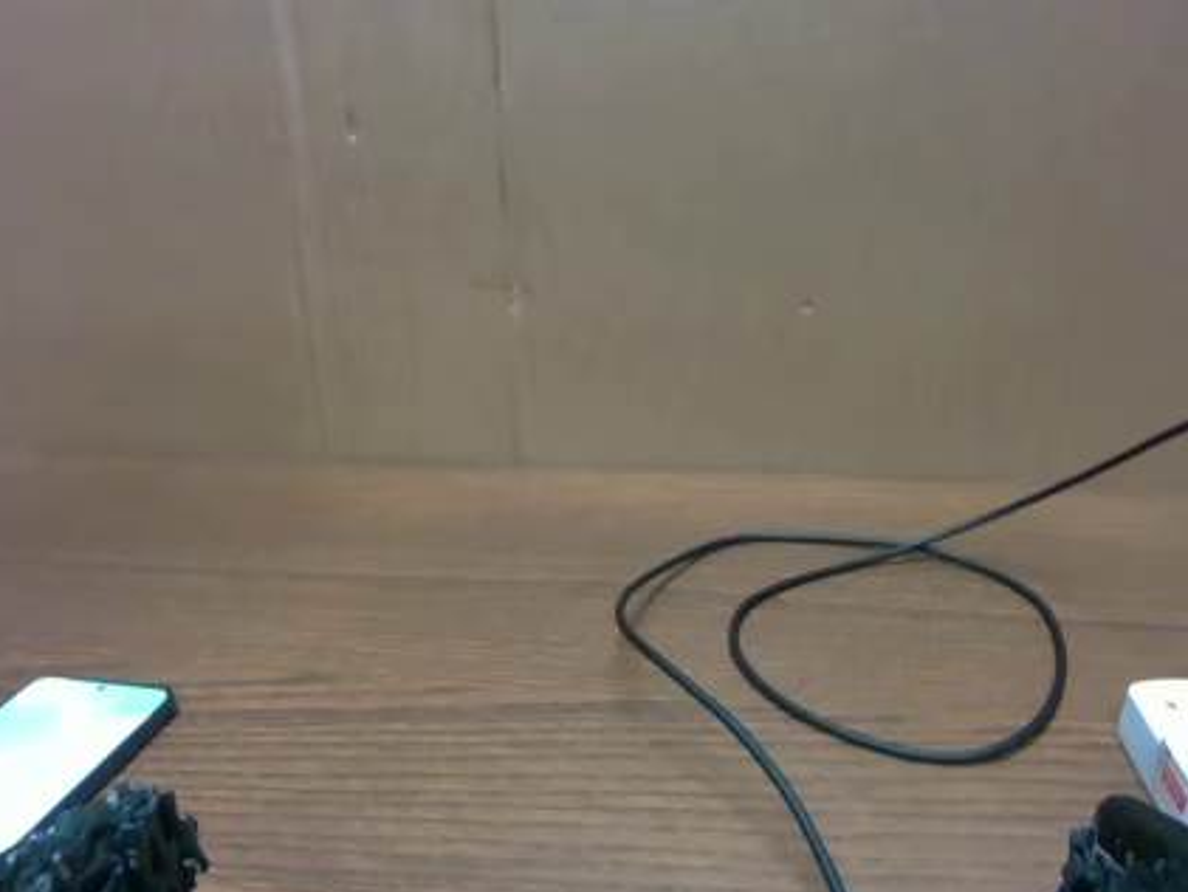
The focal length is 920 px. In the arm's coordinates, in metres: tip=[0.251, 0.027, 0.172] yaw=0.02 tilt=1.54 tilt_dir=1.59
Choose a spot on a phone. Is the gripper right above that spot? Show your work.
Phone: at (63, 735)
Spot straight below the gripper: below the image
Error right in the image ≈ -0.246 m
Error up in the image ≈ 0.227 m
Image right, in the arm's axes = (cos(yaw), sin(yaw)) = (cos(0.02), sin(0.02)) = (1.000, 0.020)
Image up, in the arm's axes = (-sin(yaw), cos(yaw)) = (-0.020, 1.000)
Move = error right × image right + error up × image up = -0.246 × (1.000, 0.020) + 0.227 × (-0.020, 1.000) = (-0.251, 0.222) m
Goal = tip + move = (0.251, 0.027) + (-0.251, 0.222) = (0.000, 0.249) m
Distance to move = √((-0.251)² + 0.222²) = 0.335 m
Lined up (within 0.02 m)? 0.335 ≥ 0.02, so no
